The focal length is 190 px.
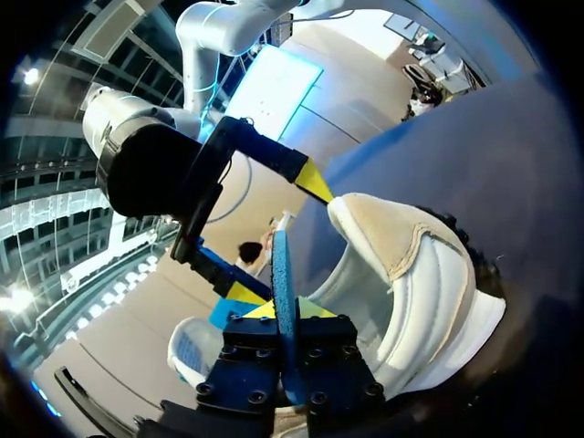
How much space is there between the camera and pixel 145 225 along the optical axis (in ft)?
16.808

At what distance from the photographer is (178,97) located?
3821mm

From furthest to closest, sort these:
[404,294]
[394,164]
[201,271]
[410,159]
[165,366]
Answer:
[165,366] > [394,164] > [410,159] > [201,271] > [404,294]

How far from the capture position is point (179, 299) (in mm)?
2085

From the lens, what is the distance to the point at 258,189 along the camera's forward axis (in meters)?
2.224

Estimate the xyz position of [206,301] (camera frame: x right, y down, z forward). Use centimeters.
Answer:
(-113.2, 105.4, 228.2)

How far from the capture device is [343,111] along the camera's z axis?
6.076 ft

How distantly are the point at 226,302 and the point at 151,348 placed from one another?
197.1cm

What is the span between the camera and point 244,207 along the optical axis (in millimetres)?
2277

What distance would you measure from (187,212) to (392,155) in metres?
0.355

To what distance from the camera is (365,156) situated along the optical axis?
477 millimetres

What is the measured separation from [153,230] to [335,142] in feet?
18.772

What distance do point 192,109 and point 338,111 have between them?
183.1 cm

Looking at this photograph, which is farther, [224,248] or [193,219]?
[224,248]

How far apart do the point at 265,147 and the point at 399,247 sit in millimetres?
112

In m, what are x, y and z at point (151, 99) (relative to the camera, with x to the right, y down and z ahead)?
(-3.739, -3.336, 3.370)

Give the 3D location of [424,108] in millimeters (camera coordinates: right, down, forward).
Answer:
(1509, -1298, 1483)

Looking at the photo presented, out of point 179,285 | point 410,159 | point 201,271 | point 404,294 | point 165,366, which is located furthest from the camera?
point 179,285

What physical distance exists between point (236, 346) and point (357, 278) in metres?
0.088

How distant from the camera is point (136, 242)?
4579 mm

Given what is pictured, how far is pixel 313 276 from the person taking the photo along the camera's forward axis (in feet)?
1.257

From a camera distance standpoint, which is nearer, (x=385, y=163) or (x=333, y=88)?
(x=385, y=163)

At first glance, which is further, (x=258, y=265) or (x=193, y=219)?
(x=258, y=265)
